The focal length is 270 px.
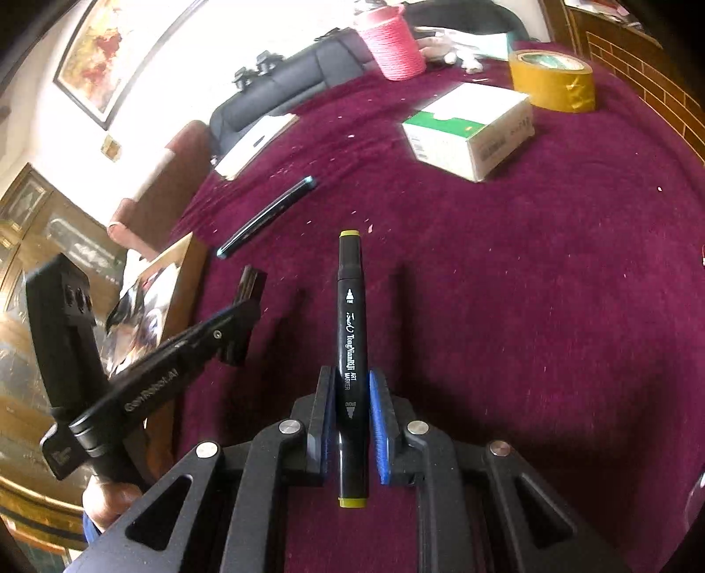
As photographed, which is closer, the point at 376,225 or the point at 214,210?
the point at 376,225

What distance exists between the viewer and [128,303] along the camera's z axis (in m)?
0.286

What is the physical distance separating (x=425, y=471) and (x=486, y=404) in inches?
3.15

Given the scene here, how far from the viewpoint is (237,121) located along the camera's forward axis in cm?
120.5

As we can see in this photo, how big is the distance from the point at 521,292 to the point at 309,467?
5.61 inches

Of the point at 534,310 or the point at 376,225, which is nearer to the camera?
the point at 534,310

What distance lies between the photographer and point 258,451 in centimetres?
6.5

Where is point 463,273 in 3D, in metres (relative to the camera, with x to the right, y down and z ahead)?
(0.073, -0.019, 0.160)

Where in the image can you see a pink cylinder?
(394, 41)

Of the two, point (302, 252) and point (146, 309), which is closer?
point (302, 252)

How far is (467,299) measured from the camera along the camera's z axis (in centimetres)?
15.2

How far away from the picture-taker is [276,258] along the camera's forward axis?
0.853 ft

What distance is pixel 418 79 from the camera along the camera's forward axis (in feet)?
1.047

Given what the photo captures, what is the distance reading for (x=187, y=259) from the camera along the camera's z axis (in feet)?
1.020

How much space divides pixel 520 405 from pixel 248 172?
51.6cm

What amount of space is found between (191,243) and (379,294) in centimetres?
28.9

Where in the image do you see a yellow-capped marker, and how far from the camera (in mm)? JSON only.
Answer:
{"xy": [352, 335], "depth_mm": 124}

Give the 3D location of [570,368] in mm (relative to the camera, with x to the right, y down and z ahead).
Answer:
(117, 34, 104)

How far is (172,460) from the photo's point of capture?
0.213 meters
